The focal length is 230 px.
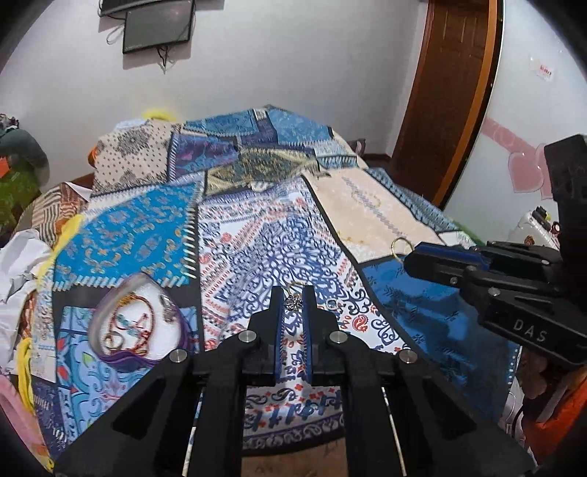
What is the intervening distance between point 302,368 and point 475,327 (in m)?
0.15

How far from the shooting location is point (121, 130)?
17.29 inches

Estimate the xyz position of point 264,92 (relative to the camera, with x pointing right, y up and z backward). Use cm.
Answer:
(-20.1, 96.0, -127.5)

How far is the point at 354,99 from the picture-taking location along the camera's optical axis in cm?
156.6

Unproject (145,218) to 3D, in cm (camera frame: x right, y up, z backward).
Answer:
(-22.3, 2.7, -28.3)

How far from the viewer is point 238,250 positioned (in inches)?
10.38

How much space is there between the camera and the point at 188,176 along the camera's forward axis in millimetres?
431

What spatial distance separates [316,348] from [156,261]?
237 mm

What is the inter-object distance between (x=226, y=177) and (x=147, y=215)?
0.18 m

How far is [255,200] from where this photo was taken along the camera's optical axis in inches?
12.82

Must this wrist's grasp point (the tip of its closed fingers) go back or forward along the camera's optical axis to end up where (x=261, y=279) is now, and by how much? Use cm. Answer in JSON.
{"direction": "forward", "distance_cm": 6.5}

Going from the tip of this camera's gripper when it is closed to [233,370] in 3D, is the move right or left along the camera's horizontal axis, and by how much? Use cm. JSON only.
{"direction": "left", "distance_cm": 2.0}

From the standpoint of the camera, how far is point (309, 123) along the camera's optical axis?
0.72 metres

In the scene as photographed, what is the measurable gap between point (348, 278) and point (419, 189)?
1973 millimetres

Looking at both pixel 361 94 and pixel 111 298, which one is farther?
pixel 361 94

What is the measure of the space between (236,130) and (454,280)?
0.76 m

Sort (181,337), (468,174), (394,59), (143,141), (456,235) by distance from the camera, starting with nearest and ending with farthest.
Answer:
1. (181,337)
2. (456,235)
3. (143,141)
4. (468,174)
5. (394,59)

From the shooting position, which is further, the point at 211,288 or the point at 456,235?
the point at 456,235

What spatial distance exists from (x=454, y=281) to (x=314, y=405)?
4.52 inches

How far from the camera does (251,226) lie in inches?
11.14

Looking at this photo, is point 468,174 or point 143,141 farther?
point 468,174

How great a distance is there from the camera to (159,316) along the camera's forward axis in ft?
0.55

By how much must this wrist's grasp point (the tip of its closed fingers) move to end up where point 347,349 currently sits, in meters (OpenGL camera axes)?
(0.020, -0.007, 0.056)

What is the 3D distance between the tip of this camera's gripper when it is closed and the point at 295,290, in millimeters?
60

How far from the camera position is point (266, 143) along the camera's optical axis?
0.64 metres

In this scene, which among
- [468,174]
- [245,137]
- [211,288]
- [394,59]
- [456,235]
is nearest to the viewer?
[211,288]

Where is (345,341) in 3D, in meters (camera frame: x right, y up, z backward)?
(0.020, -0.040, -0.078)
